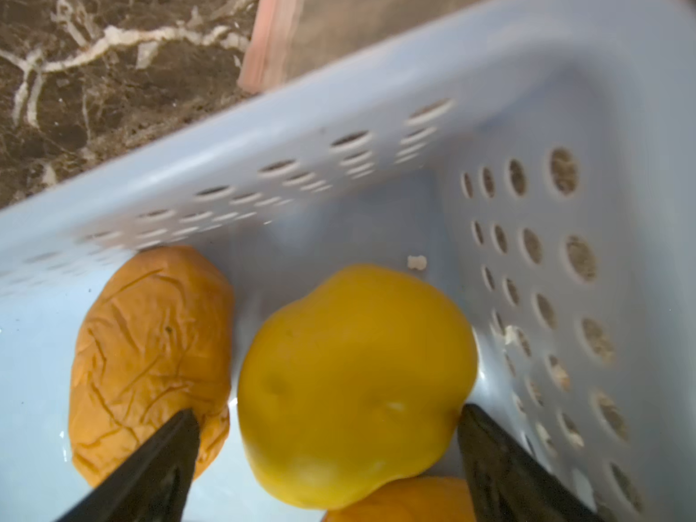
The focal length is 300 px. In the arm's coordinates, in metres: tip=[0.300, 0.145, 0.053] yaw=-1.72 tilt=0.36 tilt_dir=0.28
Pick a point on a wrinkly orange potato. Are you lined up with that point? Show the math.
Wrinkly orange potato: pixel (150, 367)
Where the gripper would land: (329, 422)
Offset right in the image ≈ -0.057 m
Offset up in the image ≈ 0.016 m
Image right, in the arm's axes = (cos(yaw), sin(yaw)) = (cos(-1.72), sin(-1.72)) = (-0.149, -0.989)
Image up, in the arm's axes = (-sin(yaw), cos(yaw)) = (0.989, -0.149)
Move = offset right * image right + offset up * image up = -0.057 * (-0.149, -0.989) + 0.016 * (0.989, -0.149) = (0.024, 0.054) m
Goal = tip + move = (0.300, 0.145) + (0.024, 0.054) = (0.324, 0.199) m
Distance to move = sqrt(0.024^2 + 0.054^2) = 0.059 m
Lined up (within 0.02 m)? 0.059 >= 0.02, so no
